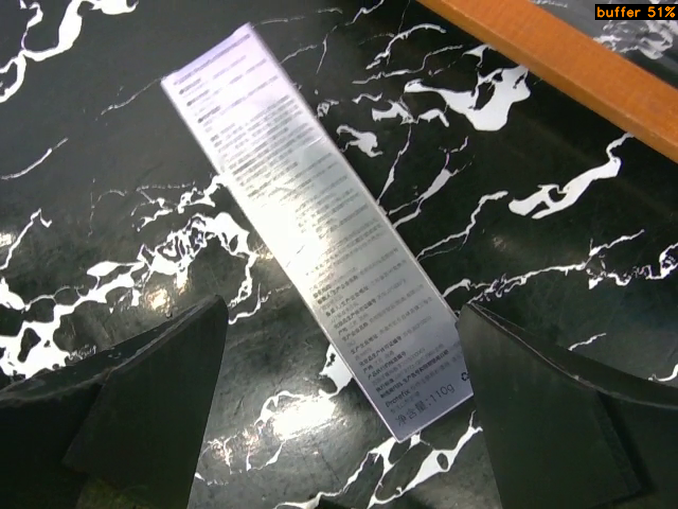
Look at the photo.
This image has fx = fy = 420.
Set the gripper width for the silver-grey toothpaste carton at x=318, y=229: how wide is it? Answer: 43 mm
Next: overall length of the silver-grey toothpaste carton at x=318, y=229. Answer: 168 mm
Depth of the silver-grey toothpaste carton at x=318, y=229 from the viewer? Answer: 156 mm
